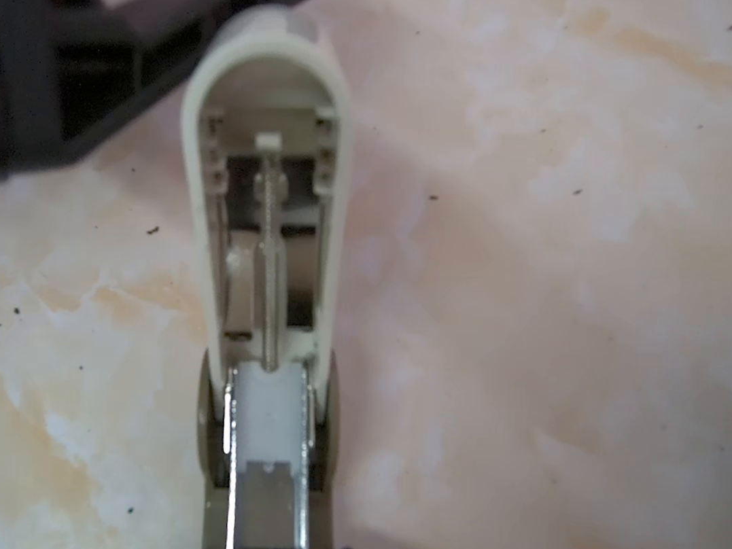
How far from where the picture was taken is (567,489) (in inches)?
4.23

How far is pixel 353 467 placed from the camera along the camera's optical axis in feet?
0.341

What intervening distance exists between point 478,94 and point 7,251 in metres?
0.147

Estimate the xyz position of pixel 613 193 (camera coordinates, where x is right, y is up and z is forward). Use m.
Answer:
(0.061, 0.019, 0.139)

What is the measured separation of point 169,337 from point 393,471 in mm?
64

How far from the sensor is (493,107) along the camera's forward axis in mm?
148

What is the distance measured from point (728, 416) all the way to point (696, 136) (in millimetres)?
70

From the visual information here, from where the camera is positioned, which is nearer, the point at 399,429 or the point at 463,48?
the point at 399,429

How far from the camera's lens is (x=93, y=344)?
0.109 metres

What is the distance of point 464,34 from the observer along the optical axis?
160 mm

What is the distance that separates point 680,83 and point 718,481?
0.330 feet

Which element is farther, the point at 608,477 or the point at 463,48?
the point at 463,48

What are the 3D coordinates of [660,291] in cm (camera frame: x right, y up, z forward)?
(6.8, -0.5, 12.8)

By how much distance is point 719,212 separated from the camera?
139mm

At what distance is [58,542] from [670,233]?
0.166 metres

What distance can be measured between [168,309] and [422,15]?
0.392 feet

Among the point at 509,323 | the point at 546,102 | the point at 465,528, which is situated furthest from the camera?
the point at 546,102

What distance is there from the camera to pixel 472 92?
0.150m

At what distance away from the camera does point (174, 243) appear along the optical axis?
0.123 m

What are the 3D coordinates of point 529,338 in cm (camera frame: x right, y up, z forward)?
(3.7, -1.5, 12.1)

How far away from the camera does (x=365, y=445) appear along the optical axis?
10.6 cm

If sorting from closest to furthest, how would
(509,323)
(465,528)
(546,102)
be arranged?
(465,528)
(509,323)
(546,102)

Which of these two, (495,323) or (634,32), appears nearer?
(495,323)
